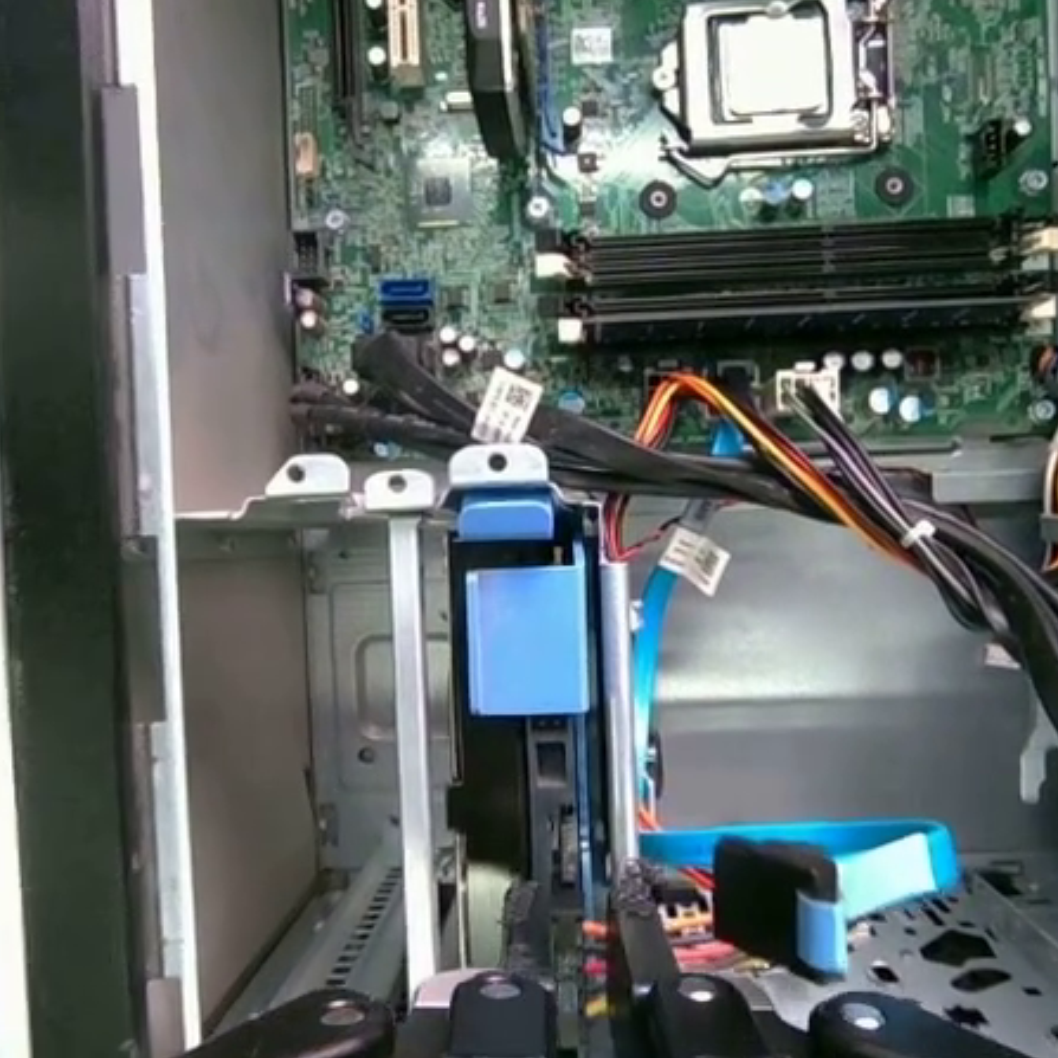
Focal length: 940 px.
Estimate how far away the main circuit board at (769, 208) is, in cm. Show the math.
True size ≈ 24.4 cm
Edges: (294, 208), (1054, 208)
Size in the image = 1054 - 294 = 760 px
Depth = focal length * true size / size in the image = 940 * 24.4 / 760 = 30.2 cm
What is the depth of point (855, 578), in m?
0.320
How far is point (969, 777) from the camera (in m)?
0.319
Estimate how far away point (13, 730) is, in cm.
15.6
